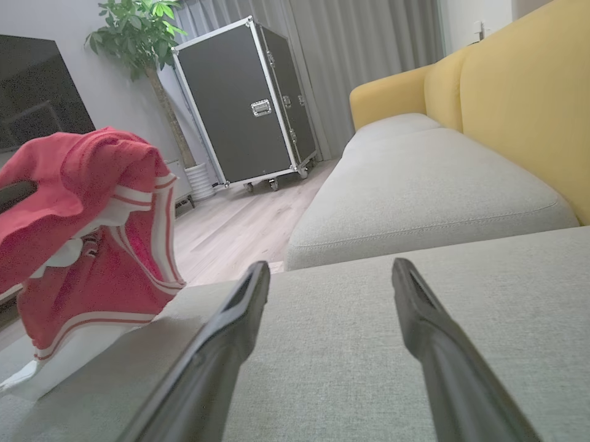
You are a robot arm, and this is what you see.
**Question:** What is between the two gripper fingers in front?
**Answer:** The fingers are open and hold nothing.

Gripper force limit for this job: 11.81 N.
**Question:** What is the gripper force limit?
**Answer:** 11.81 N

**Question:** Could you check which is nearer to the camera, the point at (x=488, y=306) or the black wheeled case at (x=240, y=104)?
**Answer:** The point at (x=488, y=306).

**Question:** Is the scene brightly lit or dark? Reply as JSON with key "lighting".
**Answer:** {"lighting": "bright"}

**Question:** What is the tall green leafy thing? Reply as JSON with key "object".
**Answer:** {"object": "potted plant"}

